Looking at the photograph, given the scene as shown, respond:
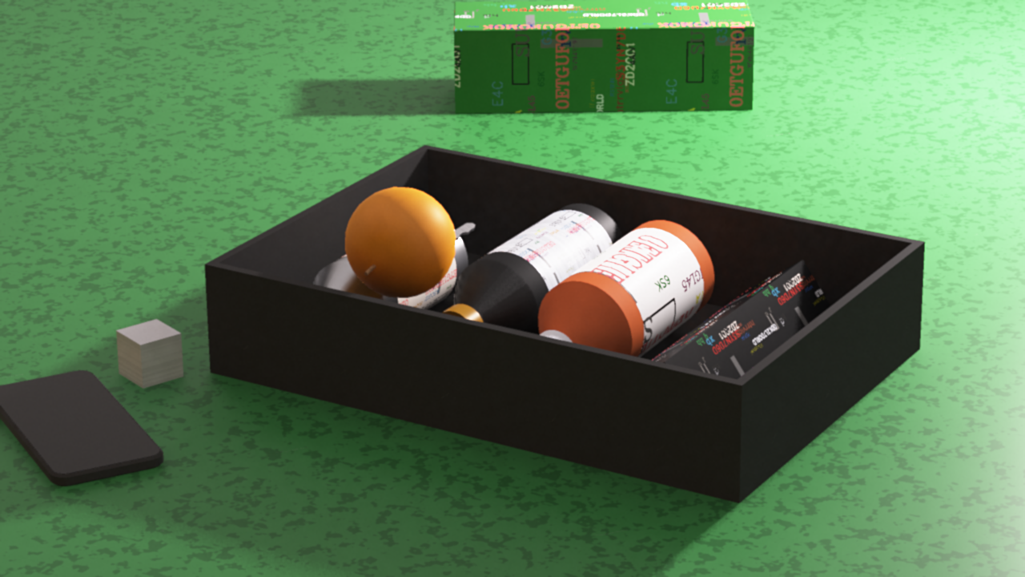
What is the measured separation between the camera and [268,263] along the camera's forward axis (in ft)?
6.325

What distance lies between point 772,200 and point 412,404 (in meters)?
0.461

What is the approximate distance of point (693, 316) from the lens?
1976 mm

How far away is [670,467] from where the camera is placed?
1.740 m

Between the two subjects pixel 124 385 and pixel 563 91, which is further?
pixel 563 91

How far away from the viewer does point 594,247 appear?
1951mm

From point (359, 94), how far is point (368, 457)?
690 millimetres

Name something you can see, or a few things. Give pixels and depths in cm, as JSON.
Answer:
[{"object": "bottle", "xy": [632, 292], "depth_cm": 184.6}, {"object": "block", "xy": [150, 353], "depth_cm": 187.8}]

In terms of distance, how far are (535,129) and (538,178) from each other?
1.015 ft

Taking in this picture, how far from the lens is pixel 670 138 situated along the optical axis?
91.19 inches

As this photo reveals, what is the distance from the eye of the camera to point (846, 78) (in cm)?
244.9

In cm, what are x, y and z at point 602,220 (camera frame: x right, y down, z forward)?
(6.0, -4.5, 197.3)

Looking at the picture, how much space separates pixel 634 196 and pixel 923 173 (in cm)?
33.1

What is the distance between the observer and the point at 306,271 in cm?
196.9

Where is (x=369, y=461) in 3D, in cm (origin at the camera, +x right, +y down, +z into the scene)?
(-8.6, 10.4, 178.0)

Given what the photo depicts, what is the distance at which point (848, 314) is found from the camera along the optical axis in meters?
1.812

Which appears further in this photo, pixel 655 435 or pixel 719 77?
pixel 719 77

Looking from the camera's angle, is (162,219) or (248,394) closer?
(248,394)
